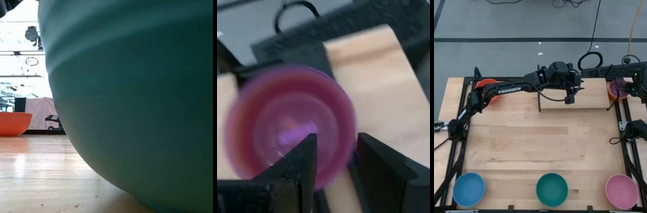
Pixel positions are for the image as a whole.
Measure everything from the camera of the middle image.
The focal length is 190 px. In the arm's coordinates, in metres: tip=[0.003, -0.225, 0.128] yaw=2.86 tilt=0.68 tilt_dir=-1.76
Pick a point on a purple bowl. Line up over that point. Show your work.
Purple bowl: at (293, 128)
Spot straight below the gripper: (335, 152)
Offset right in the image ≈ -0.044 m
Offset up in the image ≈ 0.026 m
Image right, in the arm's axes = (cos(yaw), sin(yaw)) = (cos(2.86), sin(2.86)) = (-0.961, 0.278)
Image up, in the arm's axes = (-sin(yaw), cos(yaw)) = (-0.278, -0.961)
Move = offset right · image right + offset up · image up = -0.044 · (-0.961, 0.278) + 0.026 · (-0.278, -0.961) = (0.035, -0.037) m
New position = tip + move = (0.003, -0.225) + (0.035, -0.037) = (0.038, -0.262) m
Length of the move = √(0.035² + (-0.037)²) = 0.051 m
Lined up before moving (within 0.02 m)? 0.051 ≥ 0.02, so no
